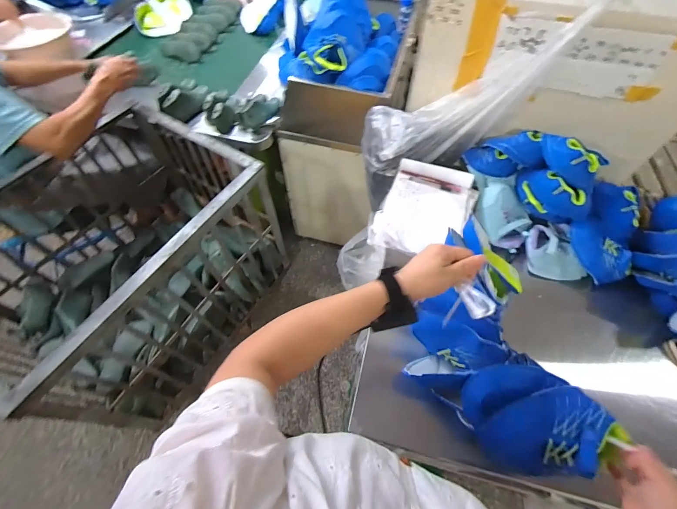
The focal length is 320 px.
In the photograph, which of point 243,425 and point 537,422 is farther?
point 537,422

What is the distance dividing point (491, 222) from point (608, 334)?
36.6 centimetres

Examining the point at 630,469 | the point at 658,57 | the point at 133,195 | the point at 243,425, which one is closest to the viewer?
the point at 243,425

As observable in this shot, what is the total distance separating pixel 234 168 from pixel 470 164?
741 millimetres

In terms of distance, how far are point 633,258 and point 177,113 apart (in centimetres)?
143.4

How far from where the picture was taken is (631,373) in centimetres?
75.2

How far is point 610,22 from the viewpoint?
63.3 cm

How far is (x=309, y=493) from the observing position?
222 mm

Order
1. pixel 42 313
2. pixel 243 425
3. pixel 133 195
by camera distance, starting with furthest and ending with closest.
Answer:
pixel 133 195 → pixel 42 313 → pixel 243 425

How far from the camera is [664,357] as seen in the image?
71.6 centimetres

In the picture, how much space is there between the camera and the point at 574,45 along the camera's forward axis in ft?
2.20

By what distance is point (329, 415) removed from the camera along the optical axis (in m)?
1.37

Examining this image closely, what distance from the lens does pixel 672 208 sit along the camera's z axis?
2.612 feet

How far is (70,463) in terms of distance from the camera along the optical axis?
4.401 feet

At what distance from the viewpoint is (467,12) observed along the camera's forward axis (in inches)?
27.38

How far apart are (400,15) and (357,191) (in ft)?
2.38

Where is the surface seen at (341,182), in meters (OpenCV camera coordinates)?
(0.012, -0.305, 1.359)

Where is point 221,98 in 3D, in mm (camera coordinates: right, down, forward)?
(-455, -606, 1237)

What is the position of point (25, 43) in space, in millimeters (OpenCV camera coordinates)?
(-1219, -818, 1239)

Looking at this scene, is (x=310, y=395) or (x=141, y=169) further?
(x=310, y=395)

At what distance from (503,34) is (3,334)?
1.70 meters

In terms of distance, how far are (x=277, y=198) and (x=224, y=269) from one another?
57.1 cm

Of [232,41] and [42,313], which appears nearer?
[42,313]
